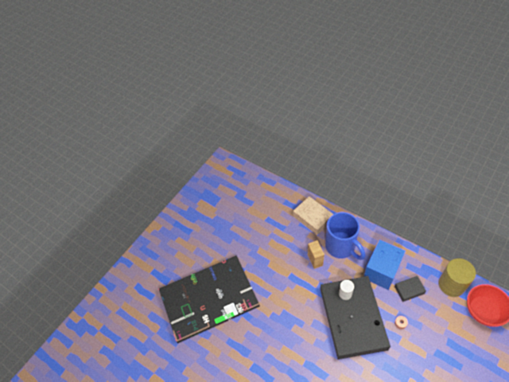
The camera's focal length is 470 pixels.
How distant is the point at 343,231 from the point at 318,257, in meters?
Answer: 0.118m
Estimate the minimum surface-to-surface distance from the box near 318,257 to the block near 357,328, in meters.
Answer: 0.049m
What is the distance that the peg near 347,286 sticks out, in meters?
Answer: 0.042m
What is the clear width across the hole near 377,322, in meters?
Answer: 0.012m
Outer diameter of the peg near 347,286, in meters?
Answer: 0.027m
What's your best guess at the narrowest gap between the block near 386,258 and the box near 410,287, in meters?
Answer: 0.007m
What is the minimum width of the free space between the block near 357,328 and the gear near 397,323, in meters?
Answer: 0.029m
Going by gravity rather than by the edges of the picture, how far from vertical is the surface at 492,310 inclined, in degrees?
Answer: 90 deg
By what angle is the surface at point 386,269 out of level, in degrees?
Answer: 1 deg
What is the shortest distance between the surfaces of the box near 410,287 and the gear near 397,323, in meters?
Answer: 0.036m
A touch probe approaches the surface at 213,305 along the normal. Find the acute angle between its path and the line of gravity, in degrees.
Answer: 0 deg
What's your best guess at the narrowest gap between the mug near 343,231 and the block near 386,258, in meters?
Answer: 0.013m
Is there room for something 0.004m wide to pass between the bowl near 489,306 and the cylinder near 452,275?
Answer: Yes
